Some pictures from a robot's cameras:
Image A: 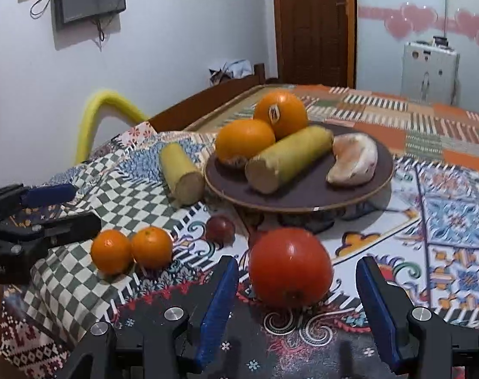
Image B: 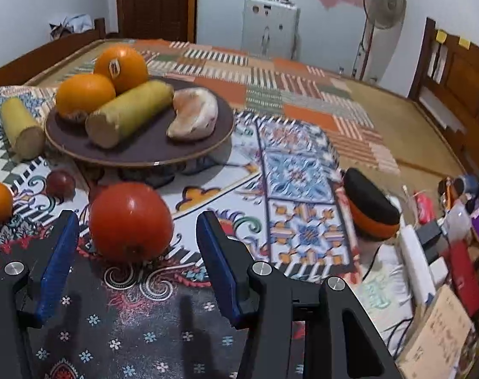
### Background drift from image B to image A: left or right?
Right

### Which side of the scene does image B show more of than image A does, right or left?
Right

